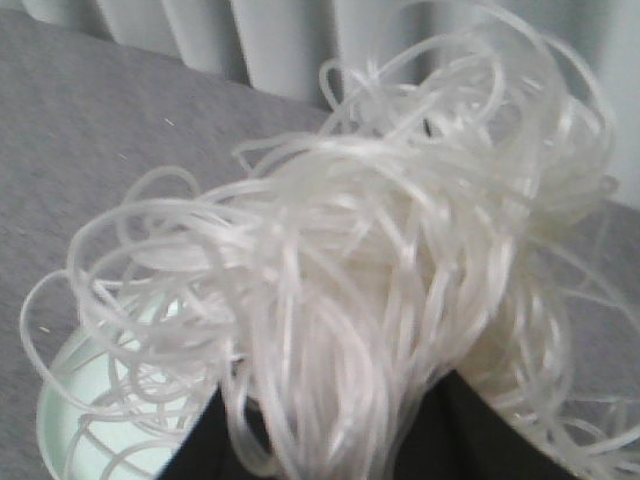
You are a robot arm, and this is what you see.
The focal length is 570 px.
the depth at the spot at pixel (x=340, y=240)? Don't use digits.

Eleven centimetres.

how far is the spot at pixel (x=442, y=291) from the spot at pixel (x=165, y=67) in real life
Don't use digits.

Sixty-six centimetres.

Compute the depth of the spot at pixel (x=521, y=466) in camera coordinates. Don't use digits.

Eight centimetres.

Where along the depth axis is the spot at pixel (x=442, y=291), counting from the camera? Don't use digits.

Ten centimetres.

